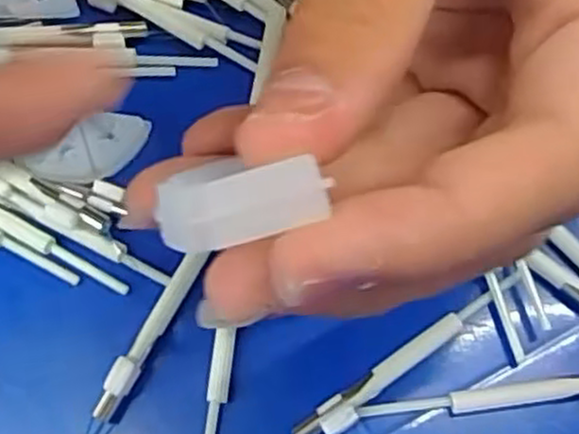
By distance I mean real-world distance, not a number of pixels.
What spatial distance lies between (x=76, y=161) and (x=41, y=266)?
28 millimetres

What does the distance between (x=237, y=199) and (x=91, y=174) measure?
10.3 centimetres

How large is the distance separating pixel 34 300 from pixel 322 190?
11.6 cm

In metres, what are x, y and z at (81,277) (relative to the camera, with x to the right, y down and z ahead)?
(-0.052, 0.015, 0.190)

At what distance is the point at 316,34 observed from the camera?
111 millimetres

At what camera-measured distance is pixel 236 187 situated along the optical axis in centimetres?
10.2

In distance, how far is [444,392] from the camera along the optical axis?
177mm

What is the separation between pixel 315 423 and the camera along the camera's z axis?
17.3 centimetres

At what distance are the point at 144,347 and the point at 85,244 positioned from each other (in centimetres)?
3.1

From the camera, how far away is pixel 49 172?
0.195 m

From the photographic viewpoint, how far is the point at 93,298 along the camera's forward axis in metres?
0.189

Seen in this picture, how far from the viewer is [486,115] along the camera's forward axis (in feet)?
0.477

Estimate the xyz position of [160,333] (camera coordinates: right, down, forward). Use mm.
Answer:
(-31, 28, 183)

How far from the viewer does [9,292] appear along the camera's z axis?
0.190 metres

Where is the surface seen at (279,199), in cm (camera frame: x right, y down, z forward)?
(-0.1, -0.2, 10.1)

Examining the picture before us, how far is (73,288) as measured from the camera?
0.190m
